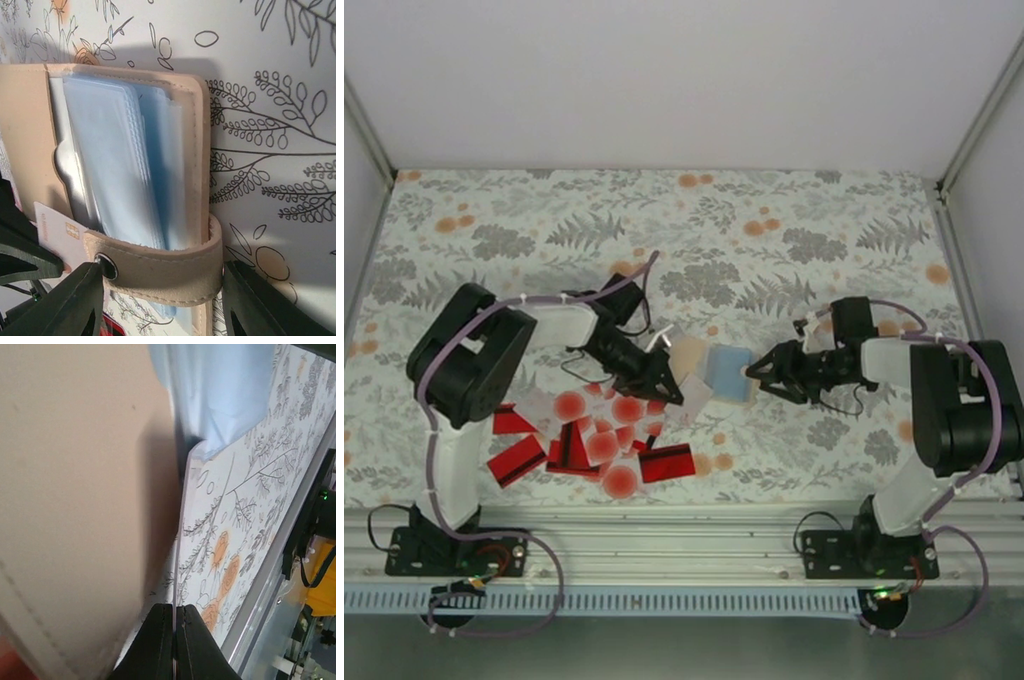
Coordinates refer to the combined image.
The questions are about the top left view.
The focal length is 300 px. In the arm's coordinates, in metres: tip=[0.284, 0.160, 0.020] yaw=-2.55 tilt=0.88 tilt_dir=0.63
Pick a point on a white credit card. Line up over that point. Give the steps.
White credit card: at (52, 225)
Going straight down, the gripper lands at: (166, 277)
Gap right in the picture ~ -0.095 m
Gap up in the picture ~ -0.032 m (as if seen from straight overhead; perspective puts the point's pixel above the landing spot)
Picture right, in the arm's axes = (cos(yaw), sin(yaw)) = (cos(-2.55), sin(-2.55)) = (-0.830, -0.558)
Picture up, in the arm's axes = (-sin(yaw), cos(yaw)) = (0.558, -0.830)
Move = gap right * picture right + gap up * picture up = -0.095 * (-0.830, -0.558) + (-0.032) * (0.558, -0.830) = (0.061, 0.080) m
Target = tip + move = (0.284, 0.160) + (0.061, 0.080) = (0.345, 0.240) m
Length of the move = sqrt(0.061**2 + 0.080**2) = 0.101 m
Lined up to begin with (within 0.02 m)? 0.101 >= 0.02, so no
